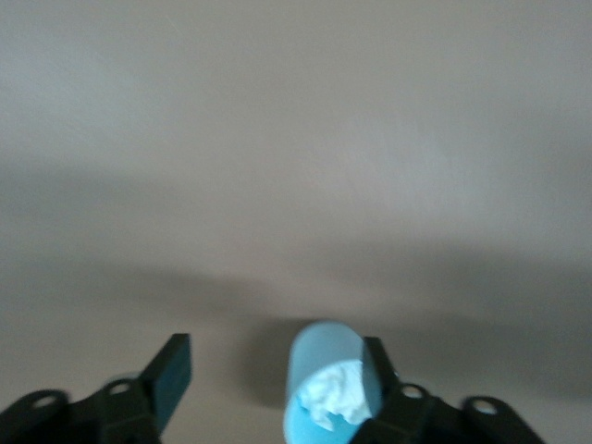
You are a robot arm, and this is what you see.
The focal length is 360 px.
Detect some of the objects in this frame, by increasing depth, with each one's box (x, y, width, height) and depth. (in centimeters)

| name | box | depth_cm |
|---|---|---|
| crumpled white paper | [298, 360, 73, 71] | 23.0 |
| light blue cup | [284, 321, 80, 123] | 23.5 |

